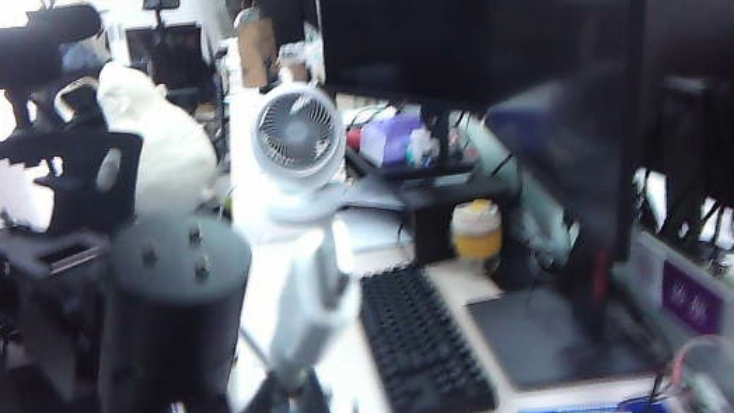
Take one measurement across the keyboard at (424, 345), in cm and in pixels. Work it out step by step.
Real size ≈ 14.0 cm
Edges: (374, 363), (462, 333)
Size in the image = √((462 − 374)² + (363 − 333)²) = 93 px
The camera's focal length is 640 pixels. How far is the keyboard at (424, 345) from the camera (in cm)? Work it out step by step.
Depth = focal length × real size / size in the image = 640 × 14.0 / 93 = 96.3 cm
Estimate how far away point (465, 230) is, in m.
1.17
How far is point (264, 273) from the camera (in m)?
1.23
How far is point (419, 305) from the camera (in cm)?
104.8
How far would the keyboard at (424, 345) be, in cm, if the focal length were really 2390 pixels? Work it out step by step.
Depth = focal length × real size / size in the image = 2390 × 14.0 / 93 = 359.8 cm
